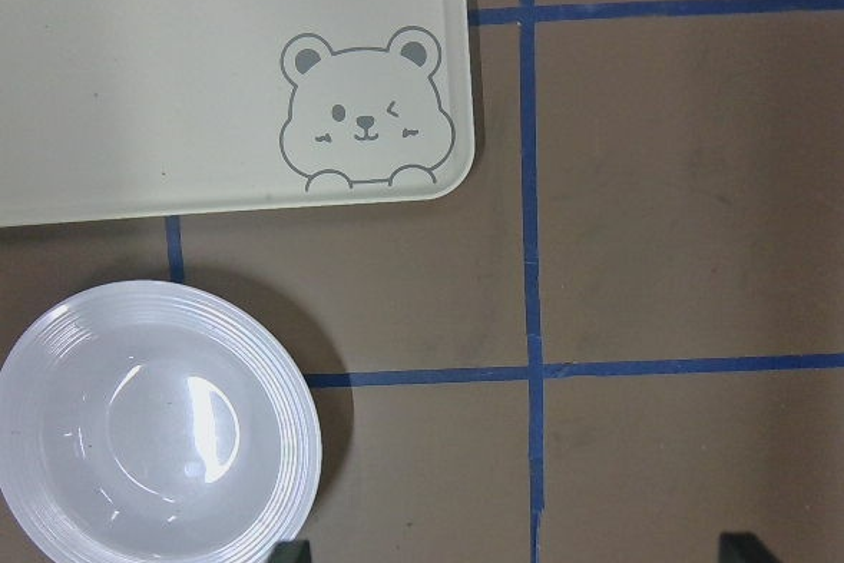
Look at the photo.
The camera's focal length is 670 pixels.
After a left-right mirror of this image, would the part of the tray located at (x=166, y=89) sit in the right or left half?

right

If the camera rolled a half turn around its lens axis, which side of the image would the round plate located at (x=161, y=440) be on, left or right?

right

